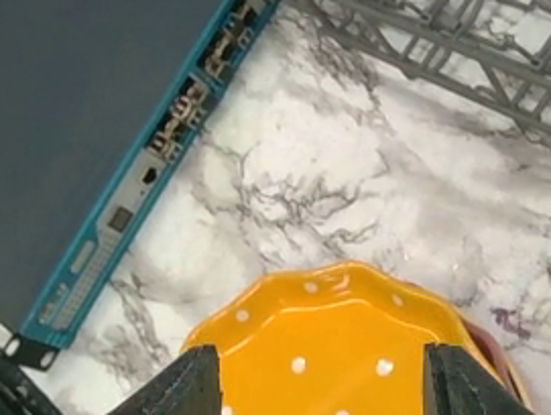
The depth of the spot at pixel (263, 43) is 58.2 centimeters.
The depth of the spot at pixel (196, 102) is 56.5 centimeters.
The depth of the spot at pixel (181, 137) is 57.0 centimeters.
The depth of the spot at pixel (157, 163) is 56.6 centimeters.
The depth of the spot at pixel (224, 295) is 51.4 centimeters.
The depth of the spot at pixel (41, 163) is 58.9 centimeters.
